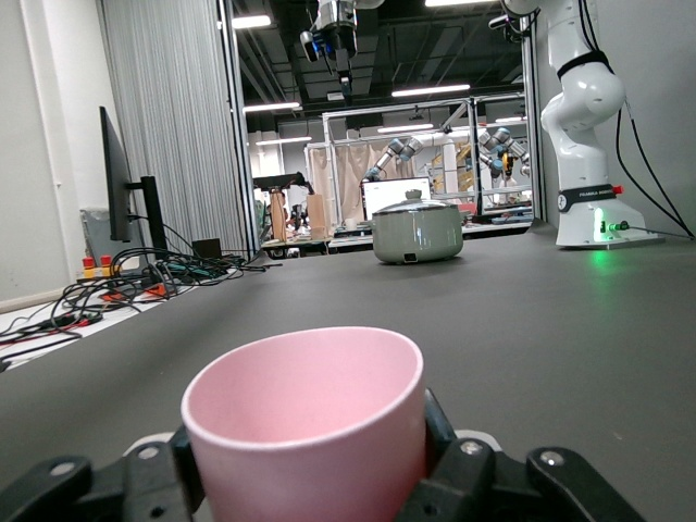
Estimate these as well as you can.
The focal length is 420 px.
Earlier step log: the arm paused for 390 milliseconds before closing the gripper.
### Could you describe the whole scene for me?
A black gripper is around a pink cup above a dark grey tabletop, with a lidded greenish-grey pot further back. A white robot arm with a glowing green light stands on the right, while a monitor and a tangle of black cables sit on the left. Behind them is a workshop-like room with more robot arms, metal frames and ceiling lights.

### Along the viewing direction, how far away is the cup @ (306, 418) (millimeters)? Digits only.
160

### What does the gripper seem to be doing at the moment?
Holding or grasping a pink cup

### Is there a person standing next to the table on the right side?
No, nobody is there.

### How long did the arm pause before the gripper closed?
390 milliseconds

